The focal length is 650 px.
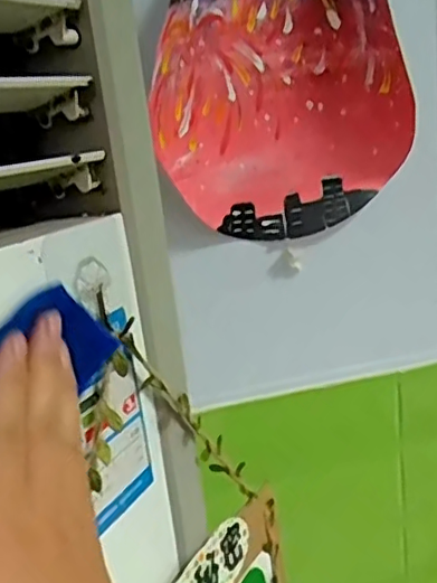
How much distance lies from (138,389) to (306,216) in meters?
0.370

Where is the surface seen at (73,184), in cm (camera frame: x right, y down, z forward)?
(-7.8, -5.8, 35.6)

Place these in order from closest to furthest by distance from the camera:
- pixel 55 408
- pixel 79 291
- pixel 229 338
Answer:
pixel 55 408 → pixel 79 291 → pixel 229 338

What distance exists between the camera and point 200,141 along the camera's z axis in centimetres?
62.1

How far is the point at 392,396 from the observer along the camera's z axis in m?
0.758

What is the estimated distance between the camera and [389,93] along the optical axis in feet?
2.100

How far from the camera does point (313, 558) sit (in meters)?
0.810

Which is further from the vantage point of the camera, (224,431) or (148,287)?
(224,431)

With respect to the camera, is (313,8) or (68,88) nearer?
(68,88)

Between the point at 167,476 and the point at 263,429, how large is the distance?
1.254ft

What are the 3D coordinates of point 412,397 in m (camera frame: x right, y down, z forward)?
(0.314, 0.171, 1.040)

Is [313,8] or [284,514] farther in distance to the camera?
[284,514]

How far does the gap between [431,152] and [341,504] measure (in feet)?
1.405

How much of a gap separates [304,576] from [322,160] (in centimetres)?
52.3

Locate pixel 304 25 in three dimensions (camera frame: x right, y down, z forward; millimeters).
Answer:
(84, -259, 635)

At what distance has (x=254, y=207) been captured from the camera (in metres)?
0.676

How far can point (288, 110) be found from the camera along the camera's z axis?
2.156ft

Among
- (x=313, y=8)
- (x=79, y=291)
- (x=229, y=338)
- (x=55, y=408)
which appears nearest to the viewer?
(x=55, y=408)

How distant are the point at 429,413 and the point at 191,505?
2.383 ft

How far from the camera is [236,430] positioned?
76.5 cm

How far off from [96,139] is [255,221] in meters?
0.348

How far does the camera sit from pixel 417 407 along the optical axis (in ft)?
3.442

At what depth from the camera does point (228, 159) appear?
0.646 meters
